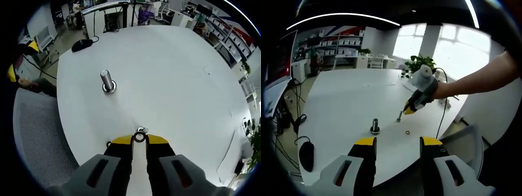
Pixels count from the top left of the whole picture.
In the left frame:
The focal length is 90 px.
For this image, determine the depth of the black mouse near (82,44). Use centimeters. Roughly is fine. Somewhere near 28 cm.
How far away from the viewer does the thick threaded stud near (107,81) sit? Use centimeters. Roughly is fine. Somewhere near 17 cm.
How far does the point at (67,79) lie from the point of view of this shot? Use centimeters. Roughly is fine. 22 cm.
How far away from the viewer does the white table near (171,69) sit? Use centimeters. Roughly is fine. 27 cm.
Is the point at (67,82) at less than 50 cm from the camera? Yes
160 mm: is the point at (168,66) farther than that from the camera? Yes
